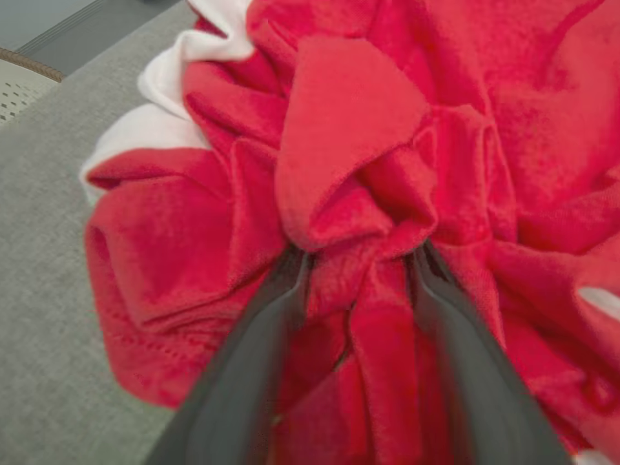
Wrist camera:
Distance of the garment at pixel 351,129 from the lens? Reply in plain English.
Answer: It's roughly 3.1 inches from the lens.
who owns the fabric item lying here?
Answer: i can't tell who owns it from a photo.
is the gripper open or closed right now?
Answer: it's partly open, with its two fingers apart and fabric bunched between them.
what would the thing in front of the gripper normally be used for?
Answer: probably wearing as clothing
Is the gap between the camera and the point at 391,165 smaller than 8 inches?
Answer: Yes
